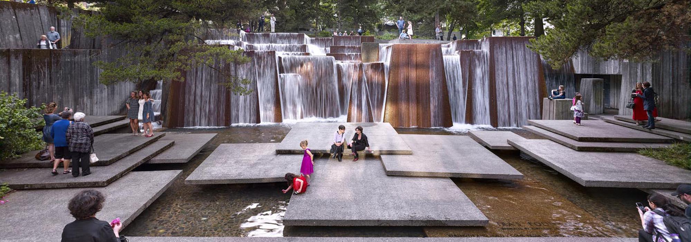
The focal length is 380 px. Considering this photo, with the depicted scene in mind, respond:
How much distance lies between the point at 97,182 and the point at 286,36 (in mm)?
19548

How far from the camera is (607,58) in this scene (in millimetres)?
8766

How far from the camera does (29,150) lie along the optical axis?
8.16m

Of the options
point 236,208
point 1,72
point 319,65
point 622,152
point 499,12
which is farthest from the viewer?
point 499,12

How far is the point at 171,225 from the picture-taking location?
219 inches

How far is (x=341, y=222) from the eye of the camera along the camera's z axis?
5.12m

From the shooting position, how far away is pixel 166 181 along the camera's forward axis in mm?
6664

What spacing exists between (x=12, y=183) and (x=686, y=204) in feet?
34.0

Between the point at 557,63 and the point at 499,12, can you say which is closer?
the point at 557,63

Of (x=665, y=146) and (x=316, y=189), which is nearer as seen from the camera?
(x=316, y=189)

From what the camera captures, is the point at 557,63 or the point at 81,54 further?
the point at 81,54

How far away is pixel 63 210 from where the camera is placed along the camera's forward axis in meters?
5.36

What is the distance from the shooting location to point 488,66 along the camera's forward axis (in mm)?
16078

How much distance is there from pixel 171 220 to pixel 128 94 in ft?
40.3

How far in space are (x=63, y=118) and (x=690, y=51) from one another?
16.2m

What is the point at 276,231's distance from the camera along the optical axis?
535cm

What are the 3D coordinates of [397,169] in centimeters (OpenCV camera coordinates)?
(100, 94, 724)

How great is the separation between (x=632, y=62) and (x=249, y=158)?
1221 cm

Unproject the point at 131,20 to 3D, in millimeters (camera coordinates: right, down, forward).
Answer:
(-6490, -3033, 11391)

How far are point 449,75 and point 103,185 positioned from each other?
44.6ft

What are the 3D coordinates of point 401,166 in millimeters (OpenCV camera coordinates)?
(1132, 904, 7527)

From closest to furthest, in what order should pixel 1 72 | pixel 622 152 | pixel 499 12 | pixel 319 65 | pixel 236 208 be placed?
pixel 236 208 → pixel 622 152 → pixel 1 72 → pixel 319 65 → pixel 499 12

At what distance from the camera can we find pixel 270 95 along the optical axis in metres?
16.6
